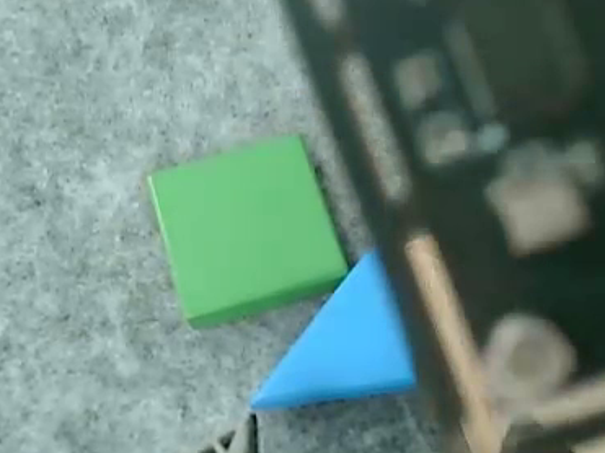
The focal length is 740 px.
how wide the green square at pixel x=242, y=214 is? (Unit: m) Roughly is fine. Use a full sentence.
The span of the green square at pixel x=242, y=214 from edge to edge is 0.03 m.
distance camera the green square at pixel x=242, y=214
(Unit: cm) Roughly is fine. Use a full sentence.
In this image, the depth of the green square at pixel x=242, y=214 is roughly 14 cm.
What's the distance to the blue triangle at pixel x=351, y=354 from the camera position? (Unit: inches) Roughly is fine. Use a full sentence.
The blue triangle at pixel x=351, y=354 sits 5 in from the camera.
